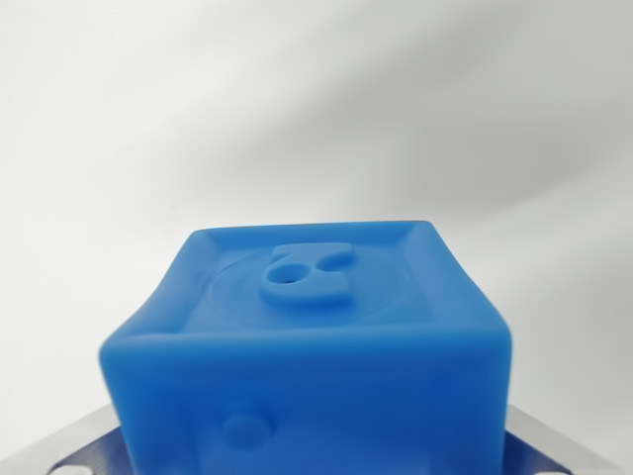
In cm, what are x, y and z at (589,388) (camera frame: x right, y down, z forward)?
(13.1, 7.4, 24.9)

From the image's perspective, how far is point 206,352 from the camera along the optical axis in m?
0.067

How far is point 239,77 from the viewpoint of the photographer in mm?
205

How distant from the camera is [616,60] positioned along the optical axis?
20.1cm

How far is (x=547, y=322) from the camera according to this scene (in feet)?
0.780

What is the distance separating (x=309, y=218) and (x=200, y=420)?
157 mm

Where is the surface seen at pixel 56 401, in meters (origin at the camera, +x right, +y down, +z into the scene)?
(-0.135, 0.082, 0.254)

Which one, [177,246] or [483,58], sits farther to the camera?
[177,246]

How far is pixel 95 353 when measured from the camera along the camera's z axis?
24.6 centimetres

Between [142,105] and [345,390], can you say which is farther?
[142,105]

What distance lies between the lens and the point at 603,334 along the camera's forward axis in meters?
0.240

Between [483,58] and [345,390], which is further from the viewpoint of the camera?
[483,58]

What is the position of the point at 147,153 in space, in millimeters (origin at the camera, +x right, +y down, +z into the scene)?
(-76, -36, 215)

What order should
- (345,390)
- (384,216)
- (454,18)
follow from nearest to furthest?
1. (345,390)
2. (454,18)
3. (384,216)

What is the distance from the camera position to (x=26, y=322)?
240 millimetres

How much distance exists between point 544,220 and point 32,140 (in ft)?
0.734

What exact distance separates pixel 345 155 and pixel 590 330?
5.64 inches

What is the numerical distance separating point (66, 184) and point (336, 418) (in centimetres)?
19.4

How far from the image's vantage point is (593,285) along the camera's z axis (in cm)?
23.2

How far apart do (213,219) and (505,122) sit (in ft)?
0.434

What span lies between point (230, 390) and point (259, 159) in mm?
157

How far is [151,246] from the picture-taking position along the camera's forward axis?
0.748ft

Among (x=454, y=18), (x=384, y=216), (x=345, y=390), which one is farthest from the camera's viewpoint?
(x=384, y=216)
